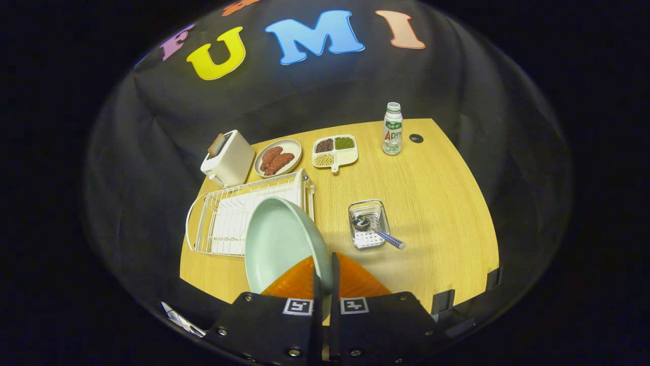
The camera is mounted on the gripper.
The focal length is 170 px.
Measure how much further back the spot at pixel (x=412, y=115) is relative to the spot at pixel (x=331, y=190). Measure in centimeters.
19.8

Measure the straight-line distance from the spot at pixel (x=367, y=247) to the spot at pixel (x=360, y=159). Measure in centimeters.
32.2

Please compute the straight-line distance between the spot at pixel (x=380, y=89) and the spot at pixel (x=392, y=182). Measure in centimeters.
49.8

What is the depth value of the spot at pixel (x=367, y=247), in centimeters?
34.8

Depth estimate for the spot at pixel (x=380, y=89), please. Measure in centimeters.
57.6

In this picture, how far from the camera is the spot at pixel (x=360, y=159), in centimeters?
53.4

In this picture, how far from the camera is the spot at pixel (x=392, y=182), in centimeters?
45.0

